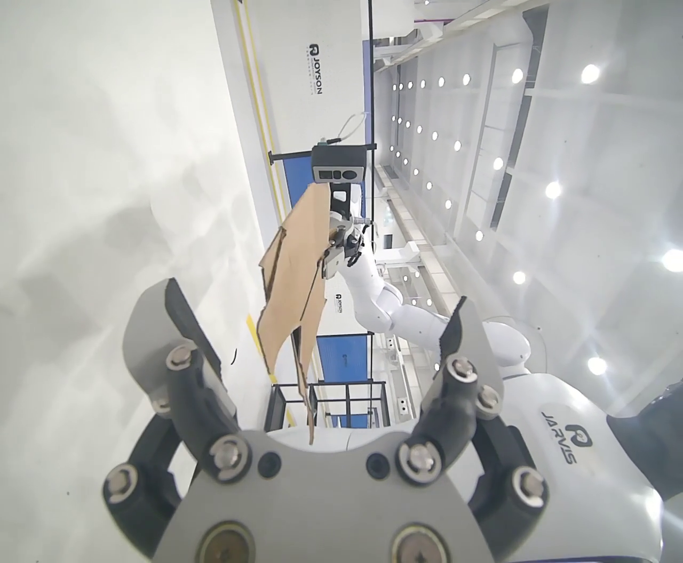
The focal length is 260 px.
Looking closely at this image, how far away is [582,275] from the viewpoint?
3357 mm

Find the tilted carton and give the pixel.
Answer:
(292, 278)

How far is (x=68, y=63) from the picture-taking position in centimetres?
17.3

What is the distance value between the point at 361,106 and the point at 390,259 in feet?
15.38

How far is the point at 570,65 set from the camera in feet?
9.87

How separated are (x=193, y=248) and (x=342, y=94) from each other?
2.77 m

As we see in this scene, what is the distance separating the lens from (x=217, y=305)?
42.7 cm

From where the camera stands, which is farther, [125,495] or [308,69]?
[308,69]

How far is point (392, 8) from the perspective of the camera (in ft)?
12.36

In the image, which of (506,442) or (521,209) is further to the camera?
(521,209)

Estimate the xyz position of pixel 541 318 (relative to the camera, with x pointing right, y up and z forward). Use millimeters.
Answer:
(3547, -527, 4066)

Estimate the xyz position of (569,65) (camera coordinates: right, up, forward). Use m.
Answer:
(3.272, 2.974, 3.017)

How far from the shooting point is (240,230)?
1.750ft

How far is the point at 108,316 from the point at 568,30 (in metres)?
5.55

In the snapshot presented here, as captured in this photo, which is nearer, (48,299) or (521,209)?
(48,299)

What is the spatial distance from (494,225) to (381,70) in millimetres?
4803

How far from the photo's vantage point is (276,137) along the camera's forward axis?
2.71 m

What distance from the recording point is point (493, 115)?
4.42m
